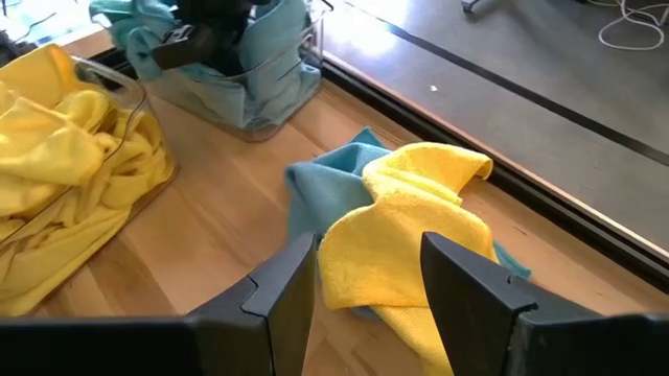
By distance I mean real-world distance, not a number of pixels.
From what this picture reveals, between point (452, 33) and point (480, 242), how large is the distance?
6.904 ft

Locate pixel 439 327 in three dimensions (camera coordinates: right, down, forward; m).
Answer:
(0.026, 0.037, 0.091)

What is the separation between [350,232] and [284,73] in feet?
0.700

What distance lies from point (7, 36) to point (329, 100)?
51.7cm

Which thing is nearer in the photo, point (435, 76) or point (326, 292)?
point (326, 292)

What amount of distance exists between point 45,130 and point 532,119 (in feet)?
5.847

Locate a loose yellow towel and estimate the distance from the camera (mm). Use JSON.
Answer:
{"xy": [407, 225], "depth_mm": 264}

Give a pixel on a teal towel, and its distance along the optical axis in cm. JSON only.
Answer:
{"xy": [325, 182], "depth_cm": 30.9}

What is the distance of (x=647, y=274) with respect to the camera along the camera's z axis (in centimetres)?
30.1

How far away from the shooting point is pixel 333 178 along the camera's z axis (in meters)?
0.313

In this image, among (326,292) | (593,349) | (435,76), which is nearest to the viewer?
(593,349)

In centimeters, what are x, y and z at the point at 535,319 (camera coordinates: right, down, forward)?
(3.3, 2.2, 5.7)

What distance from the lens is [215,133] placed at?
1.437ft

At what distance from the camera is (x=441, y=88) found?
1.770 metres

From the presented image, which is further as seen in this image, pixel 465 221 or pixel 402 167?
pixel 402 167

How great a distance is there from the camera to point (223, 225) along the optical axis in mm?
358

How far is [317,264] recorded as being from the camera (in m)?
0.307

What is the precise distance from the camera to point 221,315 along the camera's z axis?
57 mm

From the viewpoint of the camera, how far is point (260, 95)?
0.379m
